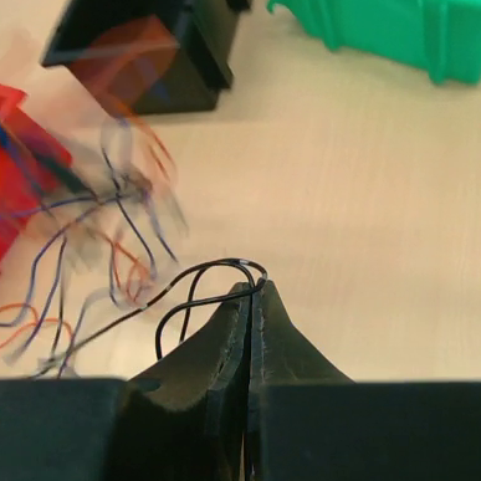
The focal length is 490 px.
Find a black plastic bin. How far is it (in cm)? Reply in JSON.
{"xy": [124, 50], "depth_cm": 33.2}
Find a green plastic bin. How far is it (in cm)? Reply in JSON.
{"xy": [434, 0], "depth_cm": 28.0}
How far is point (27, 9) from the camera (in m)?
0.543
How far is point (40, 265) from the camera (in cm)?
37.5
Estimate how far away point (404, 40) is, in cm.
33.3
